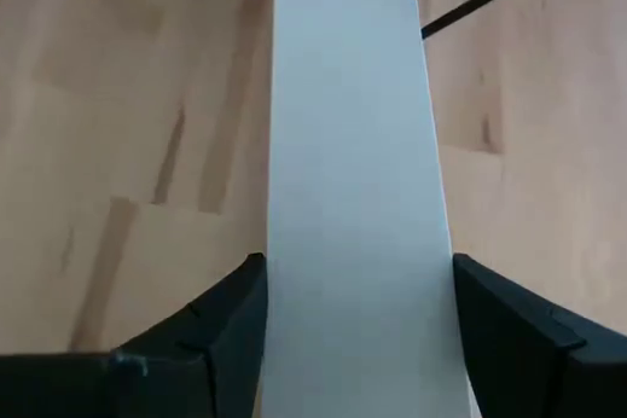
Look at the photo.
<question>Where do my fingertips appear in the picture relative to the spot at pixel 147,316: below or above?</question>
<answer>above</answer>
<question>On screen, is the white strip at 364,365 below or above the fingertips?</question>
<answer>below</answer>
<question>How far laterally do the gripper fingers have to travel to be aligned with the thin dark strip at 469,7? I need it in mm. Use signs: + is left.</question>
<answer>-73</answer>
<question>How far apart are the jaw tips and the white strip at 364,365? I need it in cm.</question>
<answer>2.4</answer>
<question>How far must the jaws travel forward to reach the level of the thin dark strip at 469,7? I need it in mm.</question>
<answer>155</answer>
